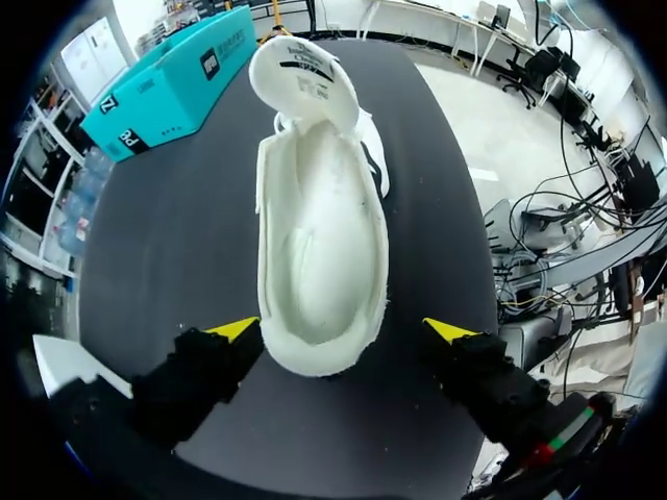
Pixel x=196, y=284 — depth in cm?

20.0 centimetres

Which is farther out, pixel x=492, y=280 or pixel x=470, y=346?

pixel x=492, y=280

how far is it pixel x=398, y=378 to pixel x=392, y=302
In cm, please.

7.6 centimetres

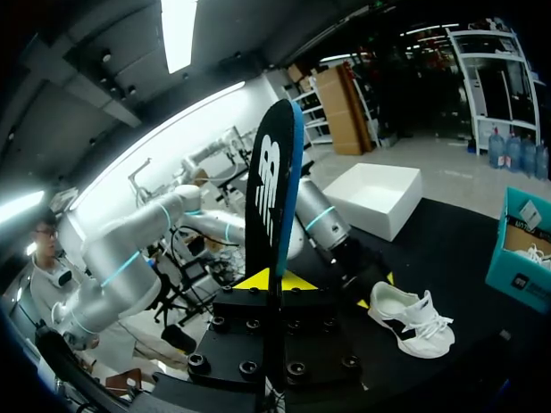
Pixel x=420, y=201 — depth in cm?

65.5 centimetres

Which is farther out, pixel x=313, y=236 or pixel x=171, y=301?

pixel x=171, y=301

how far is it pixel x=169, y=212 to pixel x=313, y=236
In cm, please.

39.5 centimetres

